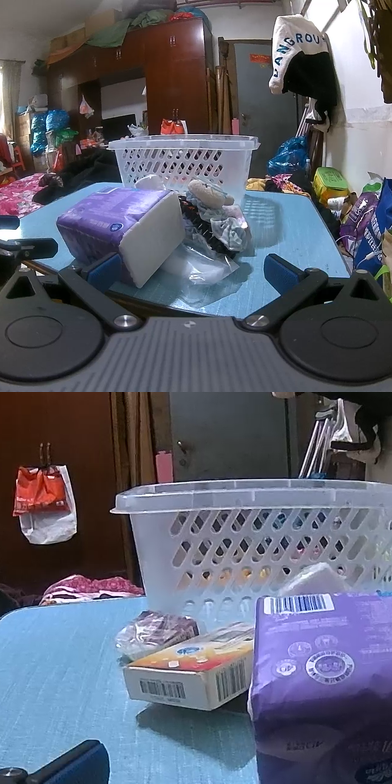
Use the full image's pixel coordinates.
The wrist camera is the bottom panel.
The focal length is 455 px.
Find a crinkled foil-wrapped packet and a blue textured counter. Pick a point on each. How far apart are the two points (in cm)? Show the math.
Crinkled foil-wrapped packet: pixel (157, 629), depth ~ 34.0 cm
Blue textured counter: pixel (24, 672), depth ~ 34.6 cm
Gap in the image plane ~ 12.4 cm
Depth gap = 34.6 - 34.0 = 0.6 cm
Distance = sqrt(gap in the image plane**2 + depth gap**2) = sqrt(12.4**2 + 0.6**2) = 12.4 cm
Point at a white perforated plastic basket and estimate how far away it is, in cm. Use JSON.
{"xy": [272, 543], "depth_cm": 36.7}
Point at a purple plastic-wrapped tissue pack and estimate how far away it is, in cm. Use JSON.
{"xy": [376, 690], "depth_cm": 18.3}
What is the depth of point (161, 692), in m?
0.27
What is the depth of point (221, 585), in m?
0.38
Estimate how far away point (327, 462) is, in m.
1.94
